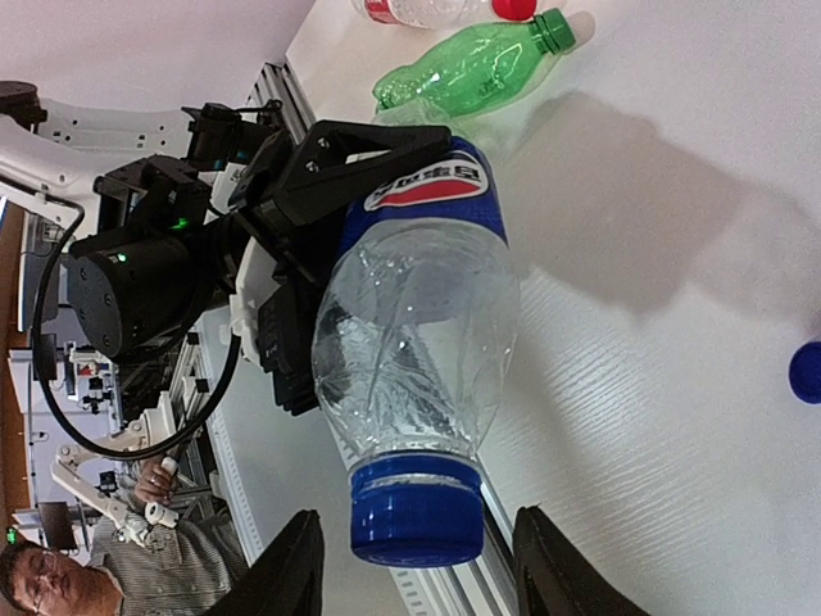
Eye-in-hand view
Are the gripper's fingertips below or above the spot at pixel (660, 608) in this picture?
above
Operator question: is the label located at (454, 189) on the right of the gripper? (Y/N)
Y
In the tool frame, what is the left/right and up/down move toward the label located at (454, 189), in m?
0.014 m to the right and 0.061 m up
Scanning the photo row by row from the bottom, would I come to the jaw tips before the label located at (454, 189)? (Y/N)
Y
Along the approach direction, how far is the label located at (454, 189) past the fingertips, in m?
0.095 m
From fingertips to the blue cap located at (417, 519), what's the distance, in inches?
0.7 in
